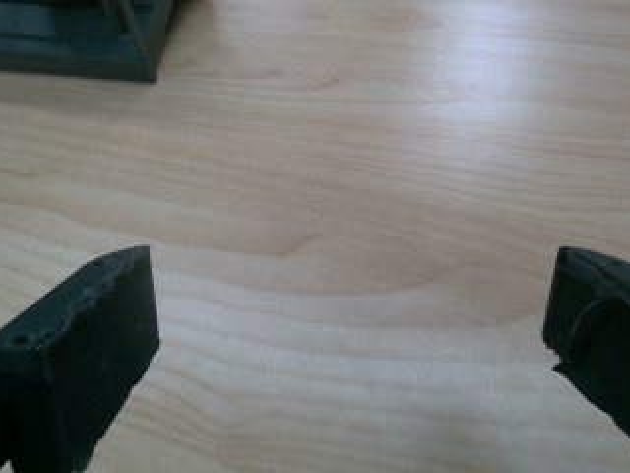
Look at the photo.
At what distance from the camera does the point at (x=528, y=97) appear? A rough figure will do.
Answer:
21 cm.
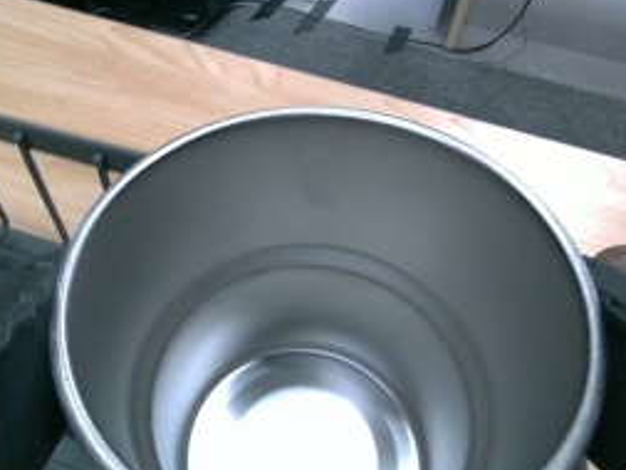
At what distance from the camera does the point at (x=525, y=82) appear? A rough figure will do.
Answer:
144 cm.
